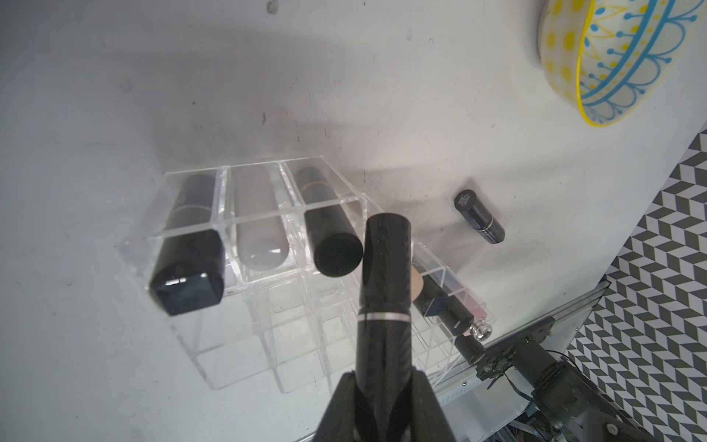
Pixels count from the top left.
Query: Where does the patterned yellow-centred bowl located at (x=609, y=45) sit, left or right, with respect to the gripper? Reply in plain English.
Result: The patterned yellow-centred bowl located at (x=609, y=45) lies to the gripper's right.
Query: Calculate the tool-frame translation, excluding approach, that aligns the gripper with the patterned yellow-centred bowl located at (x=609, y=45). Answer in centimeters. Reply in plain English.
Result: The alignment correction needed for the patterned yellow-centred bowl located at (x=609, y=45) in the gripper's frame is 18.1 centimeters right and 12.7 centimeters up.
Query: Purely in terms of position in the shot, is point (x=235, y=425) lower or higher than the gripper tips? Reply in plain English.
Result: Point (x=235, y=425) is lower in the shot.
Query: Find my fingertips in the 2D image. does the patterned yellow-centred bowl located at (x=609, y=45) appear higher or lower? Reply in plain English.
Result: In the 2D image, the patterned yellow-centred bowl located at (x=609, y=45) appears higher than the fingertips.
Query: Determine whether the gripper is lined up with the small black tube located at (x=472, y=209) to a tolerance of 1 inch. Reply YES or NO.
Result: NO
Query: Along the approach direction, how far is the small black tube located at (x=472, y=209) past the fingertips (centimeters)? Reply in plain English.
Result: Along the tool axis, the small black tube located at (x=472, y=209) sits beyond the tool tip by 14.9 centimeters.
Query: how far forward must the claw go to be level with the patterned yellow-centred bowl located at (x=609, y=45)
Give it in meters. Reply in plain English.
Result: The along-axis distance from the fingertips to the patterned yellow-centred bowl located at (x=609, y=45) works out to 0.173 meters.
